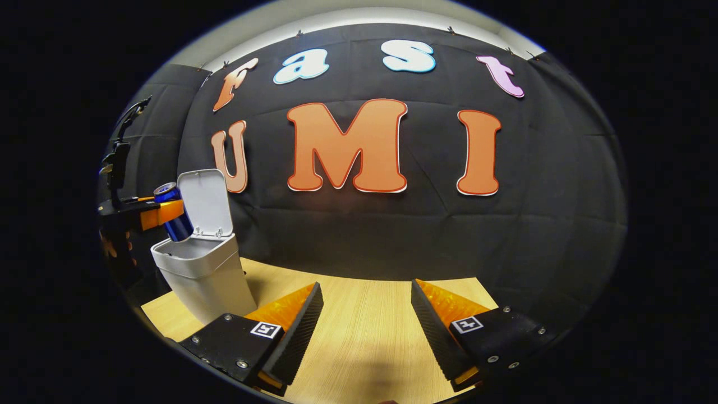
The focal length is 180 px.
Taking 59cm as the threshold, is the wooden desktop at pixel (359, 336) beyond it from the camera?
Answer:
Nope.
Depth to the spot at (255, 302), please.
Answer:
41.8cm.
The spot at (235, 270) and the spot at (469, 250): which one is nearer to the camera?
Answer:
The spot at (235, 270).
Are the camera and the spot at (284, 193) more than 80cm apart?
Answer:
Nope.
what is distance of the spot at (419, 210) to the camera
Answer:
47.9cm.
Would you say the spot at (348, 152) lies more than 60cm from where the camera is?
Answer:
Nope.
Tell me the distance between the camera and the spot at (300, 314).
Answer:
9.0cm.
